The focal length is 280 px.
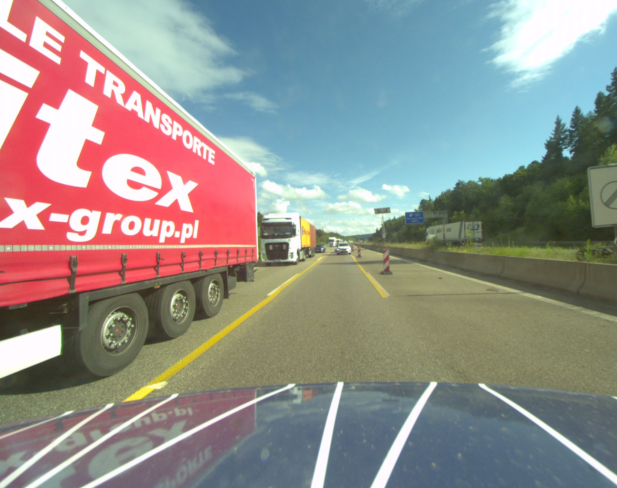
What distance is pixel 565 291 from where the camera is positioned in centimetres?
671

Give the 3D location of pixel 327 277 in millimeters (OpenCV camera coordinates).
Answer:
(995, 1605, 13295)

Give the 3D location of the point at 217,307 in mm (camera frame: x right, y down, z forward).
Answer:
(-2034, 1440, 6567)

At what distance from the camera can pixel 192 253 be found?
5.59 meters

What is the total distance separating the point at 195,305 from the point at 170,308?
0.84 meters

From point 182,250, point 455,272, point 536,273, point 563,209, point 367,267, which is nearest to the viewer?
point 182,250

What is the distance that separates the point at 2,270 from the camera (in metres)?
2.57

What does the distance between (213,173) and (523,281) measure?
32.4 feet

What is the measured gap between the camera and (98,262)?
3.42 metres

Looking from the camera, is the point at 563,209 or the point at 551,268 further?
the point at 563,209

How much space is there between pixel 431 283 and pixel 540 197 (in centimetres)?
4421

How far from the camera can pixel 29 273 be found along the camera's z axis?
2873 millimetres

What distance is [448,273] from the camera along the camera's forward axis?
12297mm

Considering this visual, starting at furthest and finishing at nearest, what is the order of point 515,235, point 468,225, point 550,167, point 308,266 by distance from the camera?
point 550,167 → point 515,235 → point 468,225 → point 308,266

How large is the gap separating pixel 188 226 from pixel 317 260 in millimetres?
20195

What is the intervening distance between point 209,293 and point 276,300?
252 centimetres

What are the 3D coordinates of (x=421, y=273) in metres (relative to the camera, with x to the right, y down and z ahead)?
(5.58, 1.44, 13.00)

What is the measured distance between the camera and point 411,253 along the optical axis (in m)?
24.2

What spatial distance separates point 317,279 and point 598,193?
983 cm

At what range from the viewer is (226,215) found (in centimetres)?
694

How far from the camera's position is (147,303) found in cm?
451

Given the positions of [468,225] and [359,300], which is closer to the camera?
[359,300]

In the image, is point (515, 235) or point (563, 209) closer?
point (563, 209)
